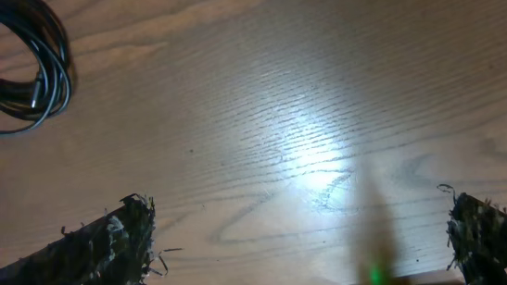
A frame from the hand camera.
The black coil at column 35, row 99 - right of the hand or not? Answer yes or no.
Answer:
No.
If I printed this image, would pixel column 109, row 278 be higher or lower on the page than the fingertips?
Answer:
Lower.
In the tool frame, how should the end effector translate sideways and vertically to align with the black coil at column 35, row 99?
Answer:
24.7 cm to the left and 3.1 cm down.
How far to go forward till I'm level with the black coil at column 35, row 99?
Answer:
About 19.1 cm.
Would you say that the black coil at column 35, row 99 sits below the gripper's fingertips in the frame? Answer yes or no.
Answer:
No.
